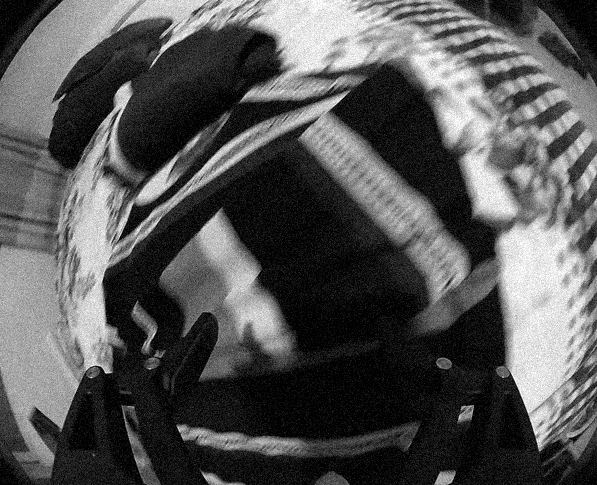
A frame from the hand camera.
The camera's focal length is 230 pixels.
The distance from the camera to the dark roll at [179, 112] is 9.0 in.
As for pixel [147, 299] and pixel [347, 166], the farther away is pixel [147, 299].
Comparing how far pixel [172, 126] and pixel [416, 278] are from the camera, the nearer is pixel [416, 278].
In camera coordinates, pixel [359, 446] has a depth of 5.3 in.
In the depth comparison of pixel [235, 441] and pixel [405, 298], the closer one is pixel [405, 298].
